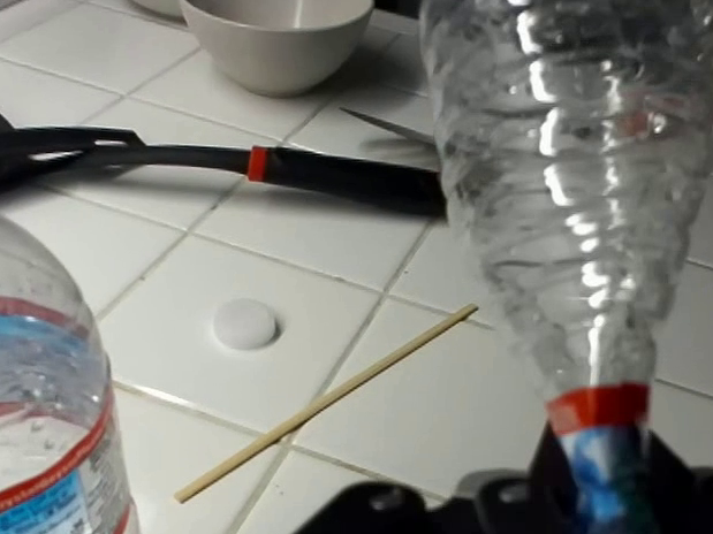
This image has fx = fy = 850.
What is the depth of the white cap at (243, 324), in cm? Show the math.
True size ≈ 3.3 cm
Edges: (212, 324), (280, 324)
Size in the image = 280 - 212 = 68 px
Distance = focal length · true size / size in the image = 850 · 3.3 / 68 = 41.2 cm
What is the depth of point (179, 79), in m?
0.608
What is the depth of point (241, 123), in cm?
56.9
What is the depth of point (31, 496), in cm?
16.4
